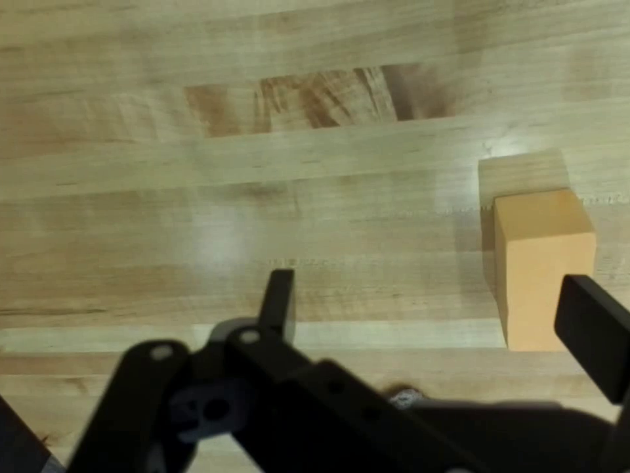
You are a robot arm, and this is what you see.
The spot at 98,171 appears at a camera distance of 26.2cm.
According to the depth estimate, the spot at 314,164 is 24.0cm from the camera.
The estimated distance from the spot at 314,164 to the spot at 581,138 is 12.5cm.
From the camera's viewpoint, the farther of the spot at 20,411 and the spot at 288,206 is the spot at 20,411.
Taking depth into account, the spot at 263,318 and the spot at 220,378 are 2.0cm apart.
